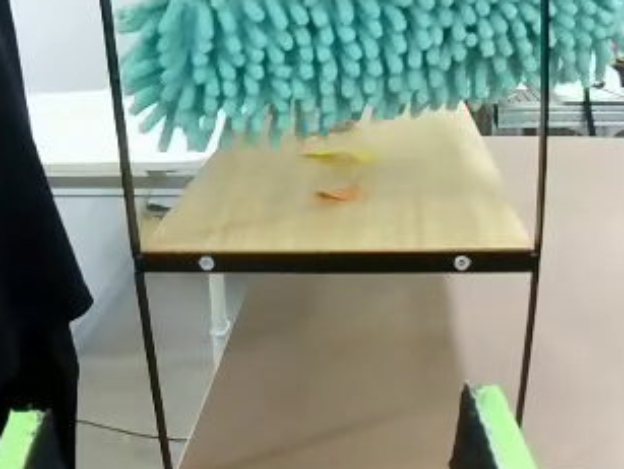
Measure the straight-line distance from the scraps seen at x=336, y=193 to the shelf seen at x=322, y=260.
(a) 1.9 cm
(b) 8.2 cm
(c) 4.0 cm
(b)

Measure the straight-line distance from the teal duster seen at x=362, y=33 to point x=541, y=400.
(a) 29.7 cm
(b) 17.2 cm
(c) 5.8 cm
(d) 10.0 cm
(a)

Measure the straight-line distance from point x=494, y=47 to point x=354, y=49.
(a) 7.3 cm
(b) 4.6 cm
(a)

Measure the straight-line distance from point x=620, y=175 to point x=429, y=319.
(a) 48.5 cm
(b) 34.2 cm
(a)

Measure the straight-line distance from point x=478, y=94 to point x=55, y=21.
(a) 365.4 cm
(b) 220.2 cm
(c) 606.4 cm
(d) 132.7 cm
(b)

